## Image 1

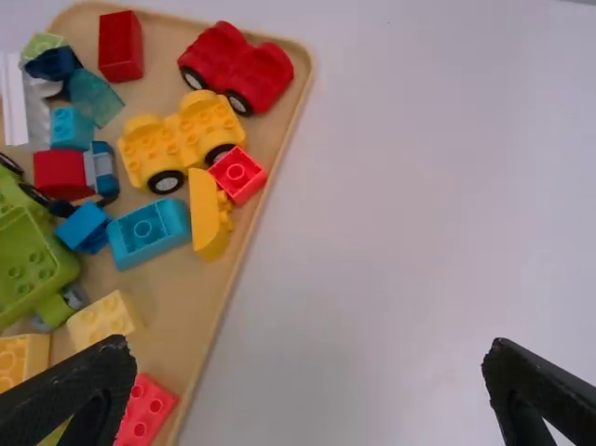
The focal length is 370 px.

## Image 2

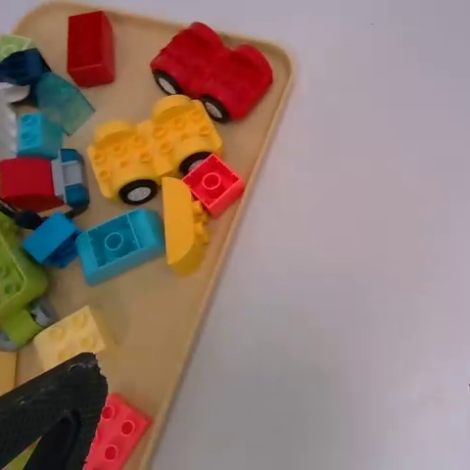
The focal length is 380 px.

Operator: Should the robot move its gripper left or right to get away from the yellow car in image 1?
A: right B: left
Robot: A
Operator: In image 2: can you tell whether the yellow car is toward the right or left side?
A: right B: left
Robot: B
